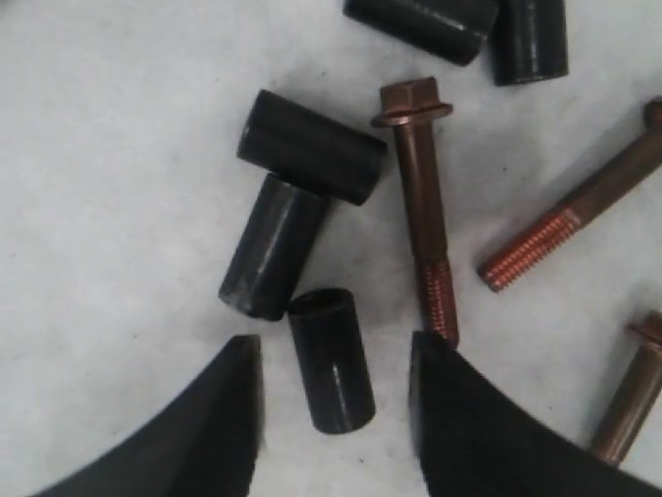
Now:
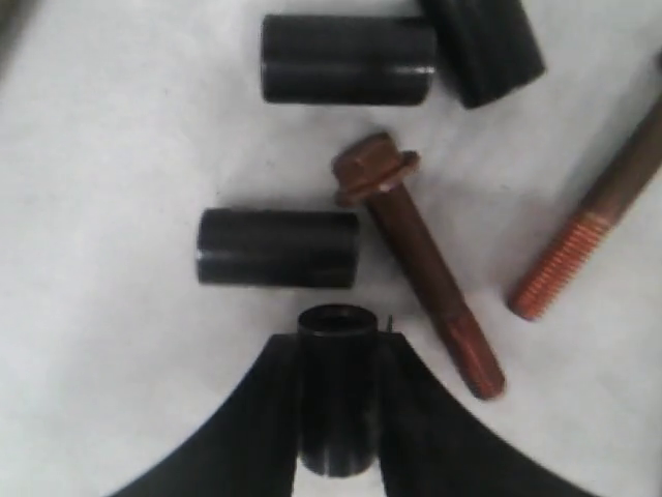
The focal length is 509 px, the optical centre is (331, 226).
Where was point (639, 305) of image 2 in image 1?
[578, 307]
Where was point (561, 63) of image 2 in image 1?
[575, 80]
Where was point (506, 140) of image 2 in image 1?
[517, 129]
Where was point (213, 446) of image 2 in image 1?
on the gripper
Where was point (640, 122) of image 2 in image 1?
[620, 151]
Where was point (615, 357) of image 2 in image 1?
[548, 348]
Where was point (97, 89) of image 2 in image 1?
out of view
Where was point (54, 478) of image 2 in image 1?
out of view
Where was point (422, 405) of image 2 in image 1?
on the gripper
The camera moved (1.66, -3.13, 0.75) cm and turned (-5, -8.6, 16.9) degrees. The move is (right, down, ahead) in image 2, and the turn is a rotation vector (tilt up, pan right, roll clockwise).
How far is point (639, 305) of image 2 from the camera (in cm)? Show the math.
In image 1: (578, 307)
Lens distortion: small
Corrected for the turn = (578, 307) rotated by (5, 8.6, -16.9) degrees = (686, 174)
Shift in y = 174 - 305 = -131 px
Pixels from centre = 174 - 226 = -52 px
Depth = (focal length × move down - pixels from centre × move ahead) / shift = (509 × (-3.13) - (-52) × 0.75) / (-131) = (-1593.17 - (-39)) / (-131) = -1554.17 / (-131) = 11.9 cm
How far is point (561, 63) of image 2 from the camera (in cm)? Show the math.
In image 1: (575, 80)
Lens distortion: small
Corrected for the turn = (575, 80) rotated by (5, 8.6, -16.9) degrees = (619, -69)
Shift in y = -69 - 63 = -132 px
Pixels from centre = -69 - 226 = -295 px
Depth = (focal length × move down - pixels from centre × move ahead) / shift = (509 × (-3.13) - (-295) × 0.75) / (-132) = (-1593.17 - (-221.25)) / (-132) = -1371.92 / (-132) = 10.4 cm
